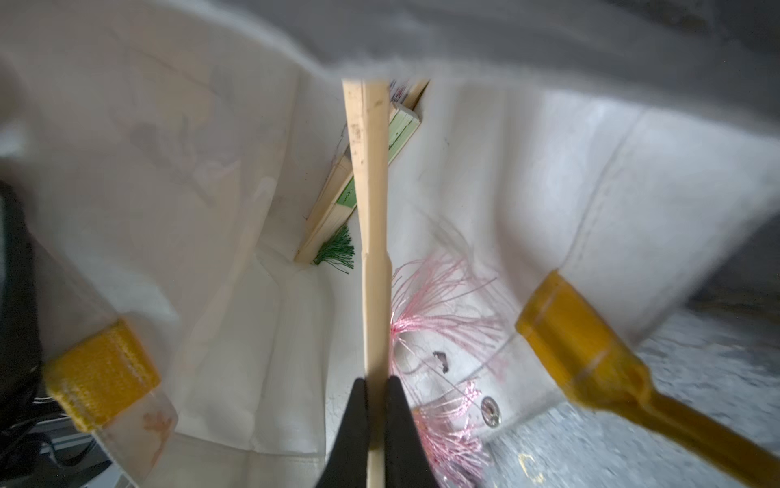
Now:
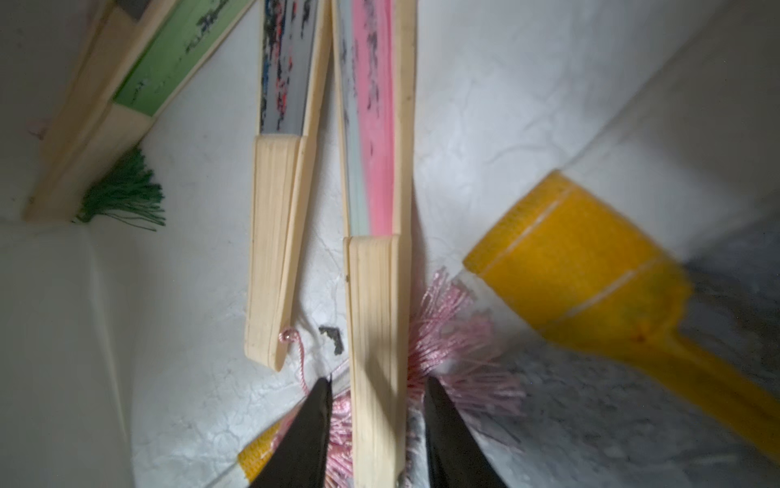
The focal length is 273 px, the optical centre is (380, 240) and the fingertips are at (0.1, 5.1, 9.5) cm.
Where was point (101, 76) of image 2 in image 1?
[333, 191]
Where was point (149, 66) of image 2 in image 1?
[353, 184]
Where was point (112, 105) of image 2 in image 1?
[335, 205]
